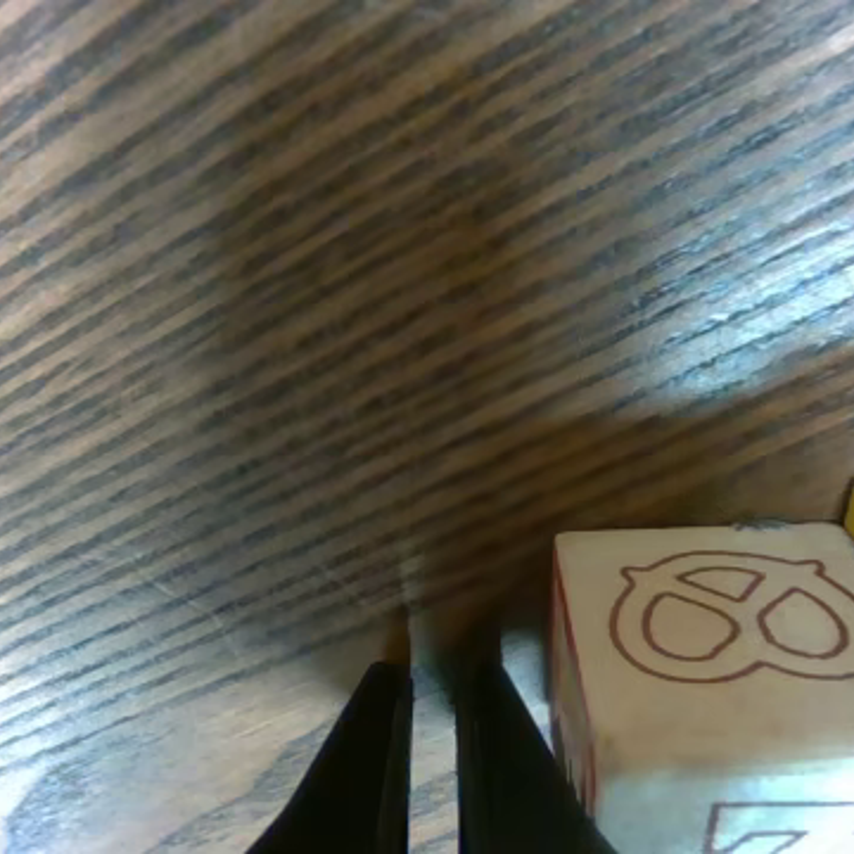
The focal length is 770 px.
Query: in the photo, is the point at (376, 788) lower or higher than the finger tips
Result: Lower
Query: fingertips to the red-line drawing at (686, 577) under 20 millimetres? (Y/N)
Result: N
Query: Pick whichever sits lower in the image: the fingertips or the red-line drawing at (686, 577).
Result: The fingertips
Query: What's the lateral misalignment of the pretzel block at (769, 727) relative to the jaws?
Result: Right: 0.028 metres
